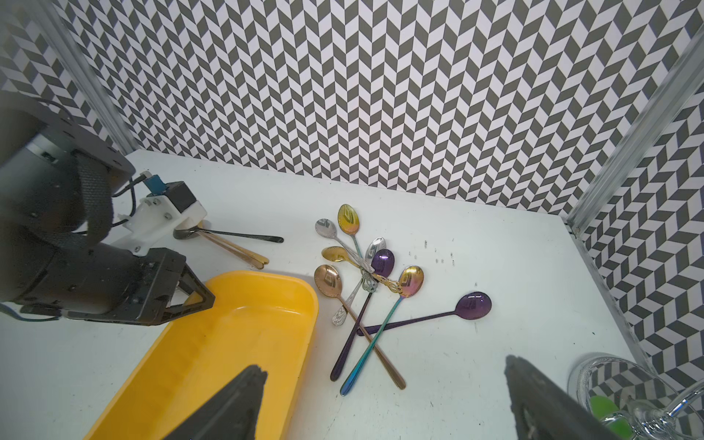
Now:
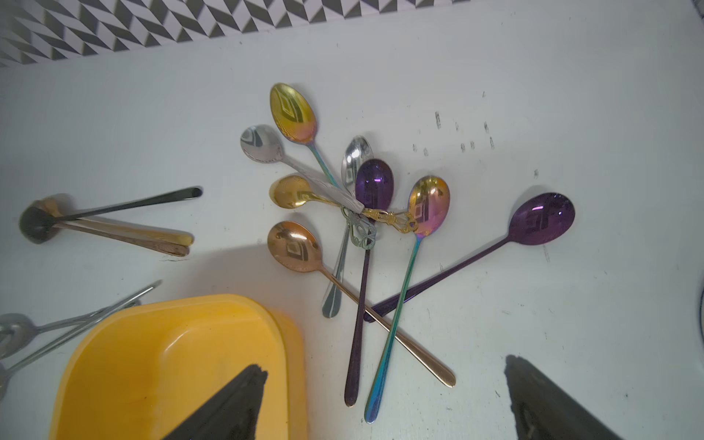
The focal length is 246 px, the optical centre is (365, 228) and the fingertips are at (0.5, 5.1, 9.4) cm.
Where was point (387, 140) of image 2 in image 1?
[395, 246]
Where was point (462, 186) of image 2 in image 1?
[432, 278]
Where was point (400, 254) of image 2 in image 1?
[388, 303]
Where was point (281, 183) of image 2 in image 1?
[330, 248]
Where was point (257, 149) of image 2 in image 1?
[324, 228]
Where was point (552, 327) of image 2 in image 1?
[474, 372]
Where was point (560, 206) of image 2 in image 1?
[483, 297]
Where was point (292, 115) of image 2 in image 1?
[348, 219]
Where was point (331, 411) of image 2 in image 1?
[318, 383]
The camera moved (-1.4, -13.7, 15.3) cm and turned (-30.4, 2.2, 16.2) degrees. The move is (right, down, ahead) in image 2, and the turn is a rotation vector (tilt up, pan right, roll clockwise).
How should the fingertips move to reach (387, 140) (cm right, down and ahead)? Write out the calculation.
Match in image 1: (395, 246)
Lens distortion: small, but non-square pixels can throw off triangulation
Estimated depth ≈ 28.4 cm
Right of the camera ≈ 2.6 cm
Down from the camera ≈ -9.4 cm
Offset = (right, down, depth) - fingertips = (2.6, -9.4, 28.4) - (0.5, 5.1, 9.4) = (2.1, -14.5, 19.0) cm
Would the fingertips close on that exact spot? no
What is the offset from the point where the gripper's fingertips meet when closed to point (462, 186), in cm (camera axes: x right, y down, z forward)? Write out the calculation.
Match in image 1: (432, 278)
Lens distortion: small, but non-square pixels can throw off triangulation
Estimated depth ≈ 26.1 cm
Right of the camera ≈ 10.2 cm
Down from the camera ≈ -4.1 cm
Offset = (right, down, depth) - fingertips = (10.2, -4.1, 26.1) - (0.5, 5.1, 9.4) = (9.7, -9.2, 16.7) cm
Would the fingertips close on that exact spot? no
